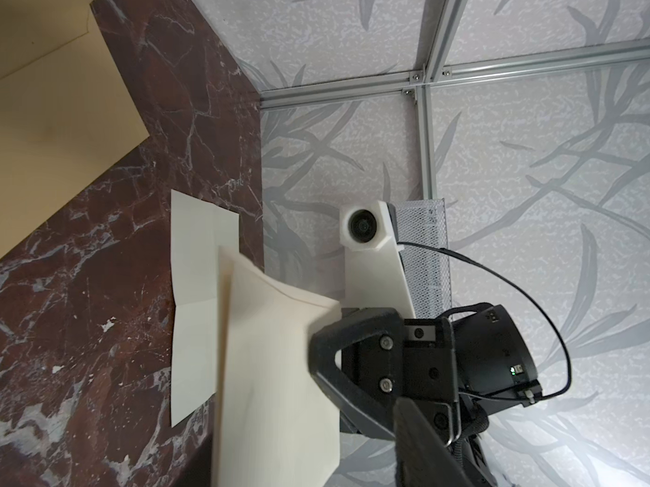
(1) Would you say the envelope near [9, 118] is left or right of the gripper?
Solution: Horizontally, the envelope near [9, 118] is offset from the gripper to the left.
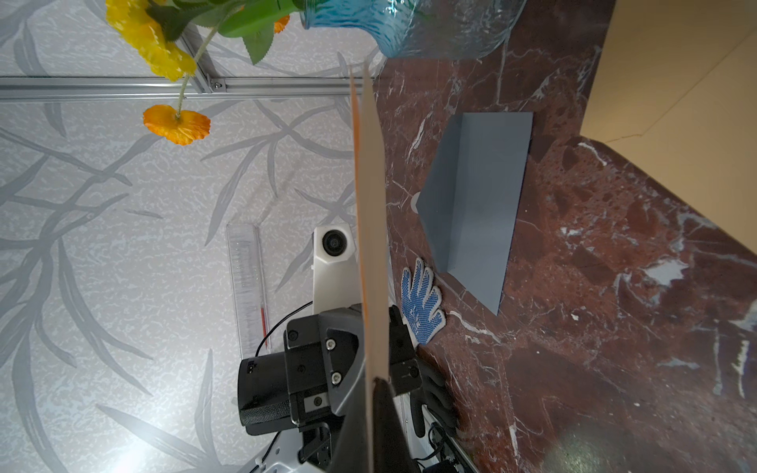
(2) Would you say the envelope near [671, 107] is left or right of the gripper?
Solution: Horizontally, the envelope near [671, 107] is offset from the gripper to the right.
